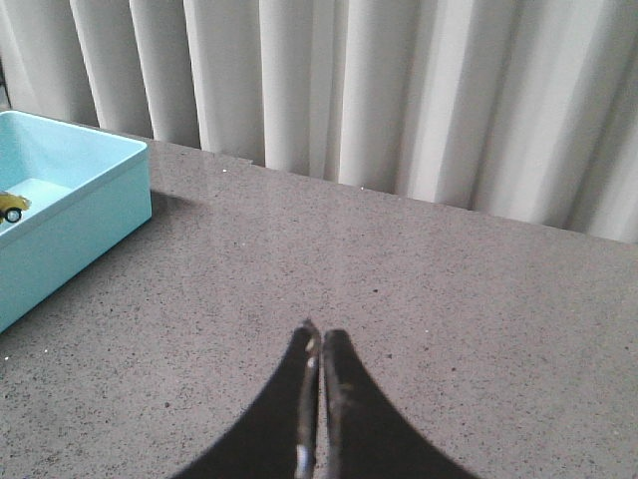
Please tell me the depth of the point at (286, 394) as seen from the camera. I need it in centimeters. A rough figure will do.
Answer:
approximately 8 cm
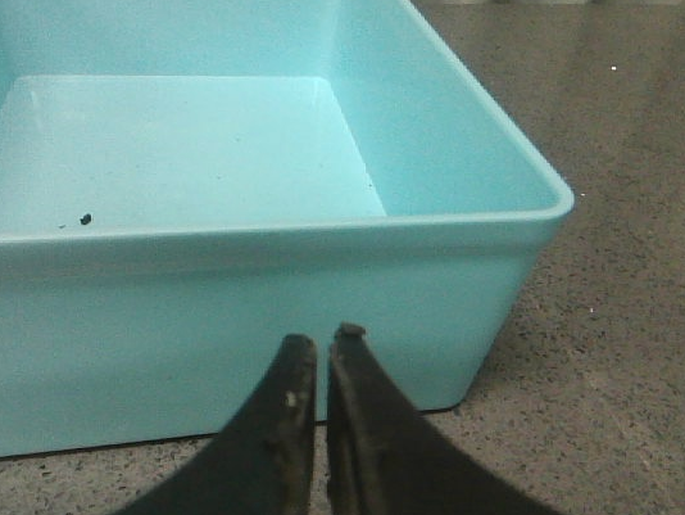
Please tell me the depth of the point at (35, 507) as seen from the camera. I need it in centimeters. A rough figure will do.
Answer:
approximately 21 cm
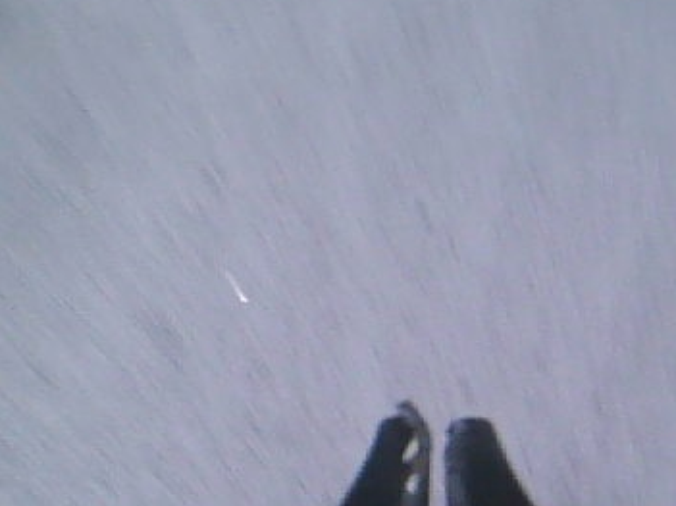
Please tell me the depth of the point at (420, 356) as seen from the camera. I need it in centimeters. A rough figure will do.
Answer:
approximately 45 cm
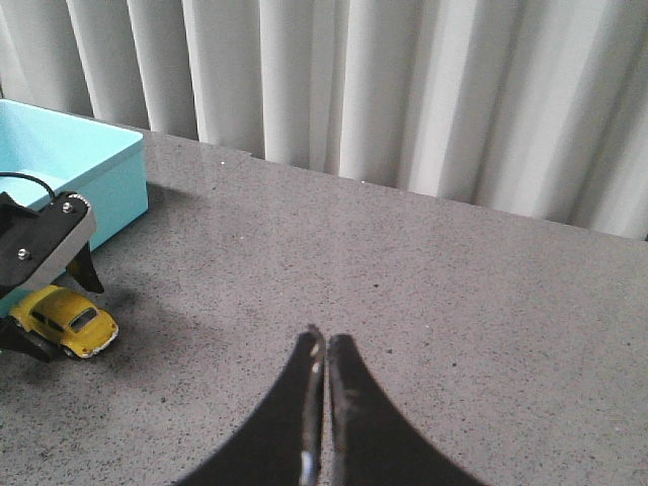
Please tell me the depth of the point at (433, 366) as seen from the camera. I need it in centimeters. A rough figure will do.
Answer:
approximately 46 cm
